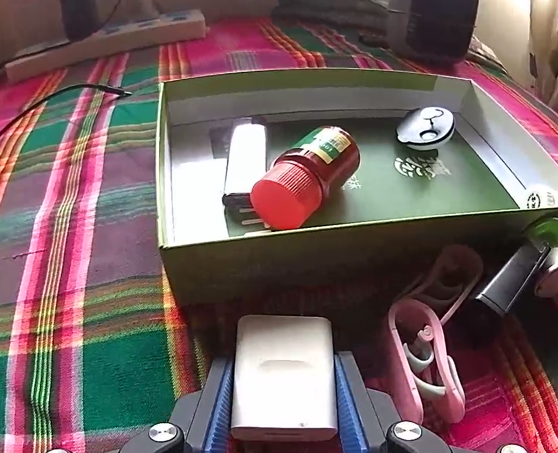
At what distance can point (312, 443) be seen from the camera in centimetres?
10.5

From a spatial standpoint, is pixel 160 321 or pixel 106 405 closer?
pixel 106 405

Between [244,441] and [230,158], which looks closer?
[244,441]

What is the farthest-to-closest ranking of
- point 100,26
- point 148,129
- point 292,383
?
1. point 100,26
2. point 148,129
3. point 292,383

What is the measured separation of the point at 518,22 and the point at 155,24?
62.2 centimetres

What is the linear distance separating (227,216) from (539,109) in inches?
17.13

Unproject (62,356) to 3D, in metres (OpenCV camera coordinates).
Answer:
(-0.088, 0.050, 0.120)

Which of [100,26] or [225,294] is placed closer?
[225,294]

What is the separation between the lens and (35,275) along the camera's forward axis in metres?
0.146

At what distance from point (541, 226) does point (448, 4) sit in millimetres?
333

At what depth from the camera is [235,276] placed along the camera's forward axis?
0.437ft

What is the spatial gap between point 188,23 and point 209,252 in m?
0.370

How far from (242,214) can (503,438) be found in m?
0.156

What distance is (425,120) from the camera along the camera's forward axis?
0.742ft

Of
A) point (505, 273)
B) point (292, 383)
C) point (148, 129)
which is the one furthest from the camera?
point (148, 129)

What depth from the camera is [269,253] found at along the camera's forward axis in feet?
0.419

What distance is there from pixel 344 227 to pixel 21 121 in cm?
29.8

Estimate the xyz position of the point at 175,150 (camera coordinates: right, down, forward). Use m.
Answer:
(-0.063, -0.048, 0.212)

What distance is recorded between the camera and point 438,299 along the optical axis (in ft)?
0.444

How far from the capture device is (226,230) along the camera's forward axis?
6.60 inches

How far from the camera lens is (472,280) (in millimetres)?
137

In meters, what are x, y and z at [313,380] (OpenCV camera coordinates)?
(0.011, 0.047, 0.102)

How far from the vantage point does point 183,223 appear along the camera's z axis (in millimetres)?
169
